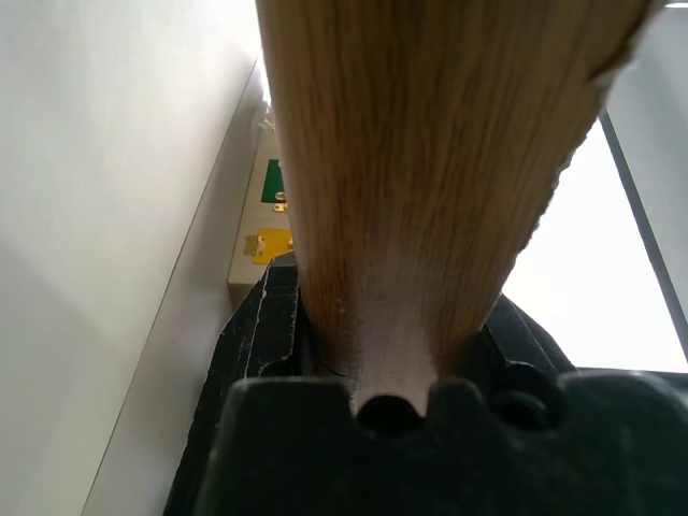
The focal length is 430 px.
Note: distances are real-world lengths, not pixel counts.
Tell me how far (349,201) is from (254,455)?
0.037 meters

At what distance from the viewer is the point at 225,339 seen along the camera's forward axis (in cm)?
6.7

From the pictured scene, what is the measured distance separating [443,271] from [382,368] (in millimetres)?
22

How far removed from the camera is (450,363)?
0.238 feet

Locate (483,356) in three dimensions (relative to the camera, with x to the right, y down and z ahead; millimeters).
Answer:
(23, 16, 69)

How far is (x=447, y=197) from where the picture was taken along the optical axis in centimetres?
6.3

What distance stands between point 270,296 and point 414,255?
0.088 ft

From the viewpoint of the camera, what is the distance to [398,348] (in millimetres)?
68

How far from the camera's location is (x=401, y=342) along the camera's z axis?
0.067 meters

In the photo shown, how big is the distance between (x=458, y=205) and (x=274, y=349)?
35 millimetres

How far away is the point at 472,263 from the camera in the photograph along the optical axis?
61mm

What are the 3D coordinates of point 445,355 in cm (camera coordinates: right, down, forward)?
(1.8, 1.6, 7.0)

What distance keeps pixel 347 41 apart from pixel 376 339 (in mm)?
42

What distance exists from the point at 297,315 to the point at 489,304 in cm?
3.0

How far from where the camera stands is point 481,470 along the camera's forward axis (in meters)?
0.049

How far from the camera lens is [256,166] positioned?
0.611 metres

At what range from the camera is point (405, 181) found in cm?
6.1

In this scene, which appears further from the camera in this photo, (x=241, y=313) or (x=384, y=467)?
(x=241, y=313)

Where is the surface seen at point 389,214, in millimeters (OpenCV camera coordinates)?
(8, -7, 64)
